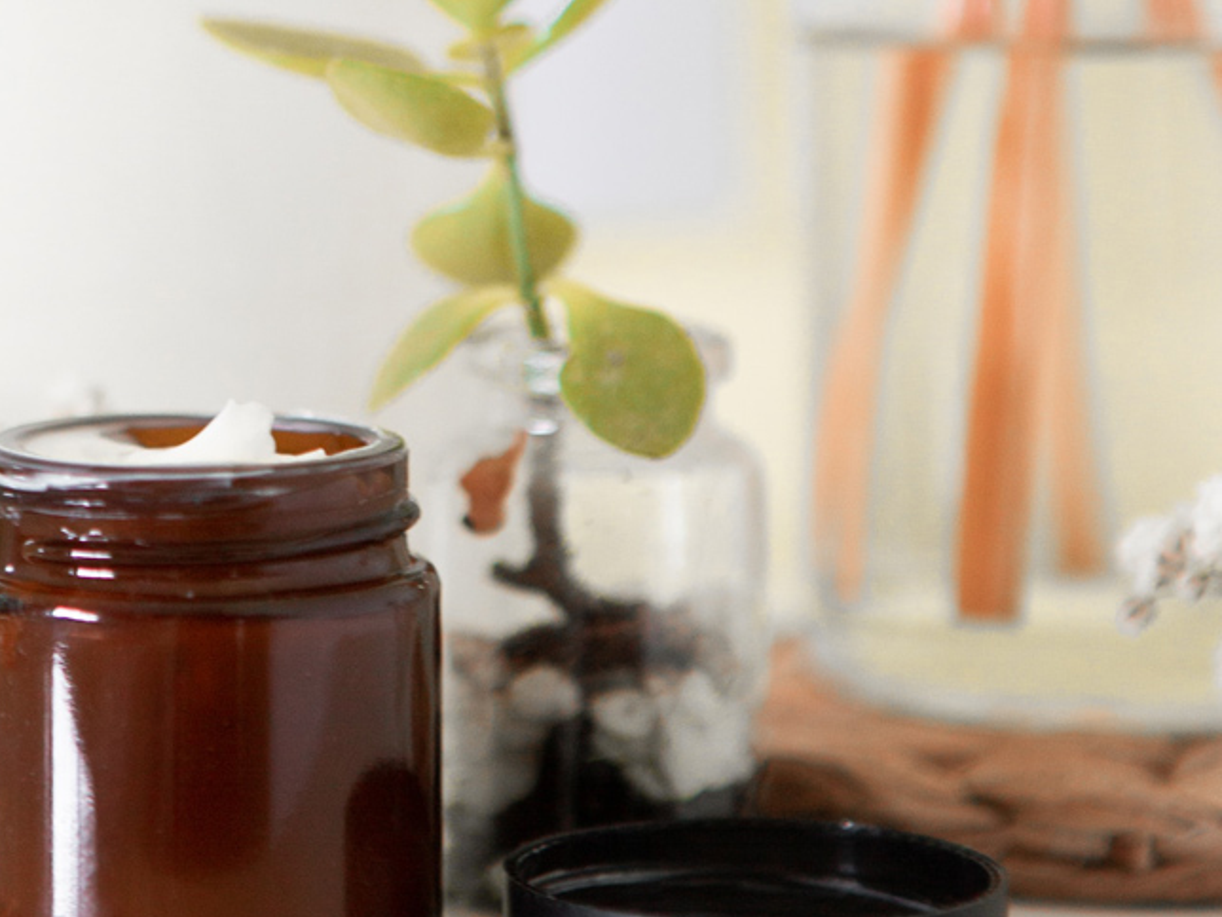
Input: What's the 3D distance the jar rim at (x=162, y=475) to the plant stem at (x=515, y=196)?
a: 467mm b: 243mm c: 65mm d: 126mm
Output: c
